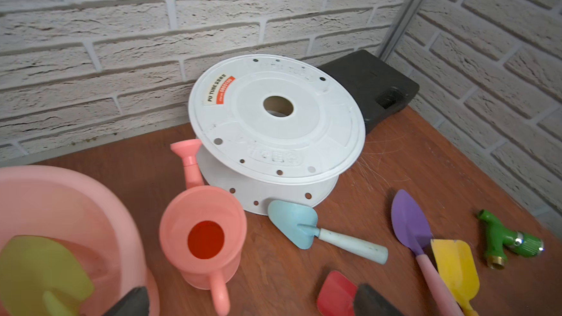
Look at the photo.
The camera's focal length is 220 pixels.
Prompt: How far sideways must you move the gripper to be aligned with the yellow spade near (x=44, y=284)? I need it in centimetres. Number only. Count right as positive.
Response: -21

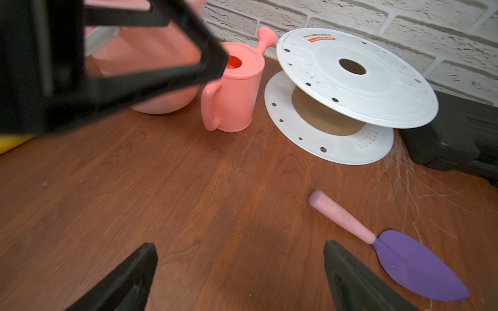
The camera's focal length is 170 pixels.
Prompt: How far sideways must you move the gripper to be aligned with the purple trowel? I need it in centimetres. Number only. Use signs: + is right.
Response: 24

